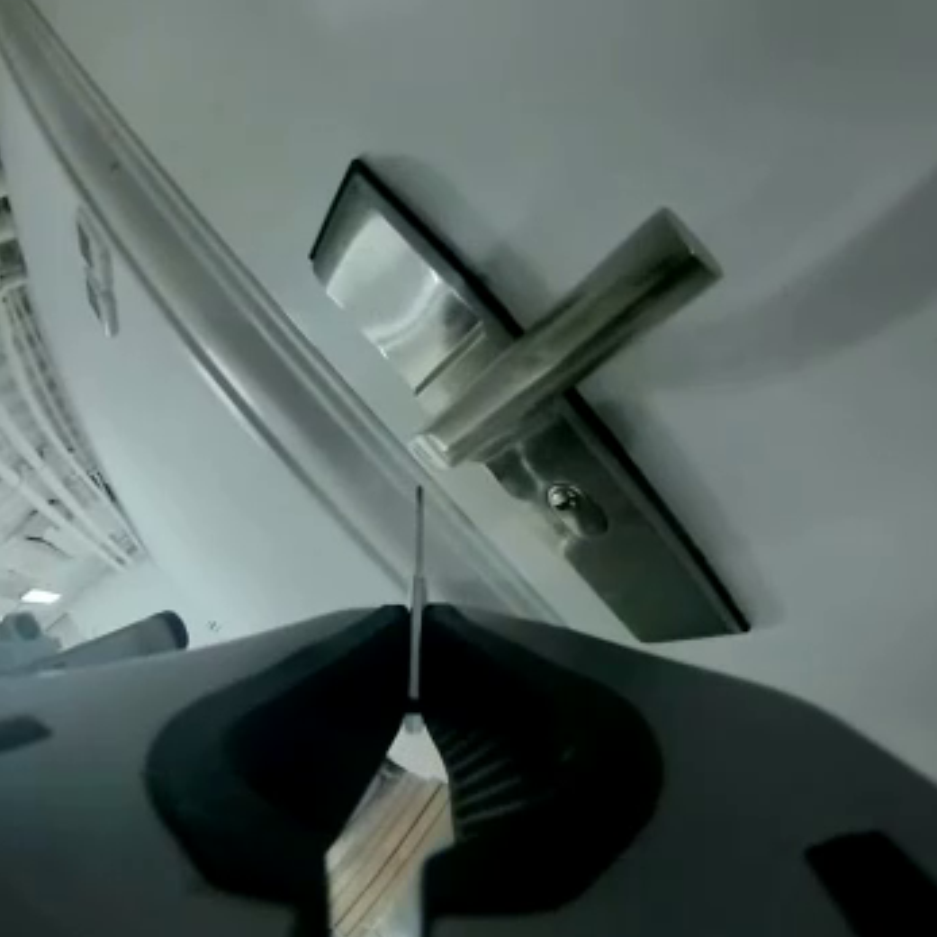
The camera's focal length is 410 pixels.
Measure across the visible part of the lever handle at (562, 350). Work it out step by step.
Real size ≈ 2.0 cm
Opposite edges: (537, 320), (584, 376)
Size in the image = √((584 − 537)² + (376 − 320)²) = 73 px
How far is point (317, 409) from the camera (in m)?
0.297
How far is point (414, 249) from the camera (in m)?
0.178
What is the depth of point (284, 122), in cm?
18.6
